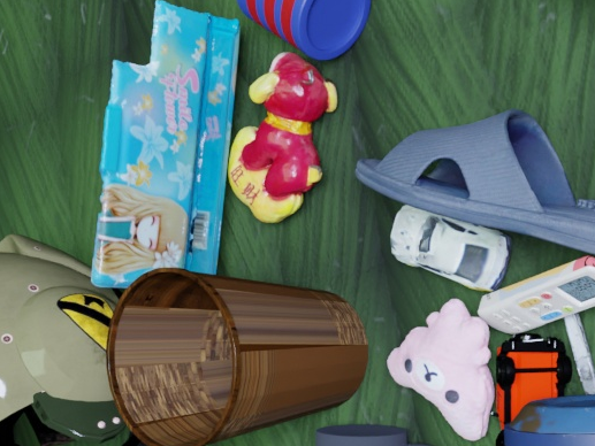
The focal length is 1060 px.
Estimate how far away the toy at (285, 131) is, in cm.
85.7
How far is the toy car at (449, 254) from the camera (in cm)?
79.3
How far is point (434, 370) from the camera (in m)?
0.753
